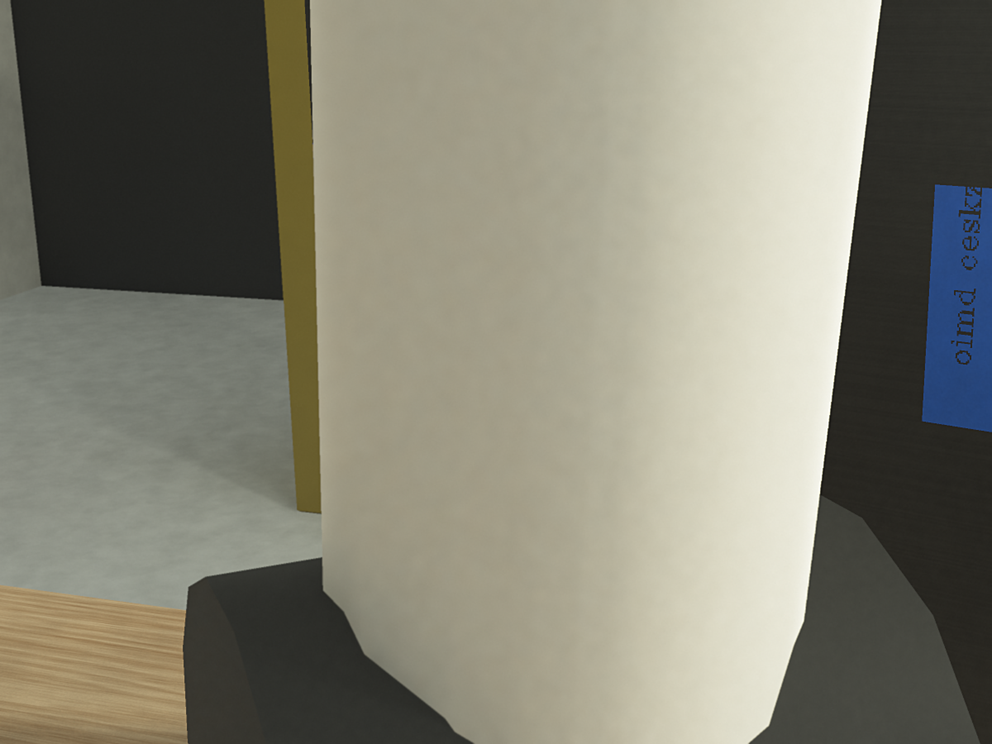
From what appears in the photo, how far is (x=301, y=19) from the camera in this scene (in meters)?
2.496

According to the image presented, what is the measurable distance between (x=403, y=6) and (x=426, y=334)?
0.112ft

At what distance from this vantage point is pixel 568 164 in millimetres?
146

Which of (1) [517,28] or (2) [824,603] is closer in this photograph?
(1) [517,28]

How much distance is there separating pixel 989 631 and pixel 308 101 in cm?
231.4

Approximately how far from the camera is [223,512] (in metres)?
2.763

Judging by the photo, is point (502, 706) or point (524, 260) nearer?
point (524, 260)

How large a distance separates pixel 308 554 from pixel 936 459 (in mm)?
2308

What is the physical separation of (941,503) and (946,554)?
0.036ft

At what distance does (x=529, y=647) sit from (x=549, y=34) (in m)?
0.068

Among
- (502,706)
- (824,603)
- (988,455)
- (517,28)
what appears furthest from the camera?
(988,455)

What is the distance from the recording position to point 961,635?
31.7 cm

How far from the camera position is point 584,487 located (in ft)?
0.522

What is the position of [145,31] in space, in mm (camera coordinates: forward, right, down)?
(4372, -1025, -993)

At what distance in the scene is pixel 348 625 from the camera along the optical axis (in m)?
0.184

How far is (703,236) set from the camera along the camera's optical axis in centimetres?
15.1

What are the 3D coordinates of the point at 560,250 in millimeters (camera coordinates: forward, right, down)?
(150, 6, -12)

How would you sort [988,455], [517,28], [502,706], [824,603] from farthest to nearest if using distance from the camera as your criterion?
[988,455], [824,603], [502,706], [517,28]

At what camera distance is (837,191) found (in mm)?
162

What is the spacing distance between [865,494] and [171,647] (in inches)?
12.60

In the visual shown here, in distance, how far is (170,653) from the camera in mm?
555

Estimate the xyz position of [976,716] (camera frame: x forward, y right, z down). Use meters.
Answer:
(0.319, 0.103, 0.073)
